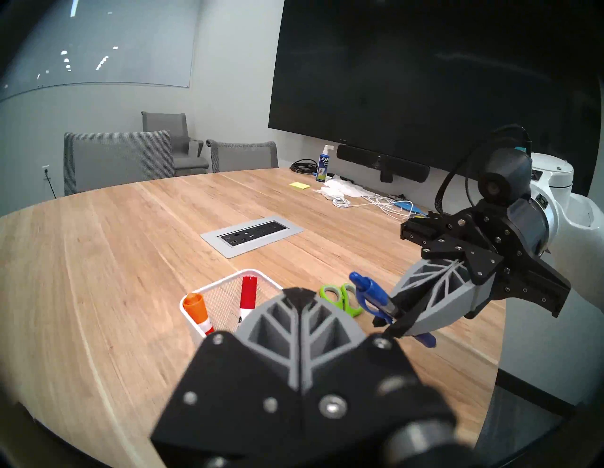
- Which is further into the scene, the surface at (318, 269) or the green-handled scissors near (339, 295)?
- The surface at (318, 269).
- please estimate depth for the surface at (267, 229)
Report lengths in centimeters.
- Approximately 60.8 centimeters.
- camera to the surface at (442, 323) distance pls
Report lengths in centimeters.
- Approximately 13.4 centimeters.
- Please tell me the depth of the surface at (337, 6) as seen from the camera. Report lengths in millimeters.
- Approximately 959 millimeters.
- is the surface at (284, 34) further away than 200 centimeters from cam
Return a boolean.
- False
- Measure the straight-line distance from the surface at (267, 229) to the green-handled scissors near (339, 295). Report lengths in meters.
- Approximately 0.284 meters.
